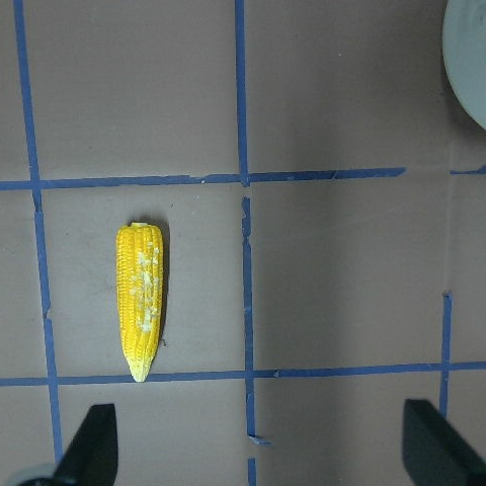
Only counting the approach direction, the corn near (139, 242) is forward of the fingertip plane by 13 inches.
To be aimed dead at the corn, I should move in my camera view up.
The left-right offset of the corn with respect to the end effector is 4 inches to the left.
